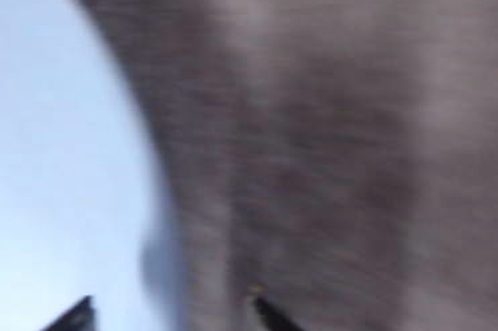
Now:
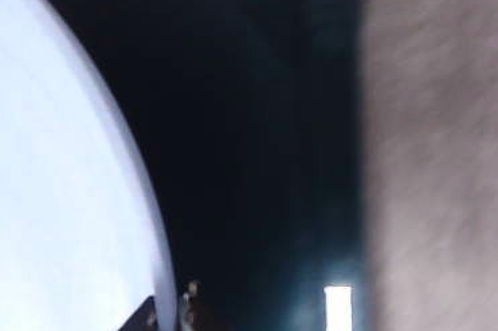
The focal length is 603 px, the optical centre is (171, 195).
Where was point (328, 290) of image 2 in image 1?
out of view
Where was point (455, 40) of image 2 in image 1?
out of view
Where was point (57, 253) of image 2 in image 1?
out of view
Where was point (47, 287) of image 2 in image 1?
out of view
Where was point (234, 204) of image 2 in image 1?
out of view
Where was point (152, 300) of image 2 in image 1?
on the gripper
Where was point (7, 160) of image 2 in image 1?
out of view
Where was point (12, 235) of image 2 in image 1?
out of view
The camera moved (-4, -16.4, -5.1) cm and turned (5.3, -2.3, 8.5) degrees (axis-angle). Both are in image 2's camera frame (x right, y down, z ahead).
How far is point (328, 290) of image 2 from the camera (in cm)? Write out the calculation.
Same point in image 1: out of view, so can't triangulate
Depth by eye ≈ 15.5 cm
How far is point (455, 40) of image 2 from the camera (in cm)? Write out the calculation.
Same point in image 1: out of view, so can't triangulate
Depth by eye ≈ 13.8 cm
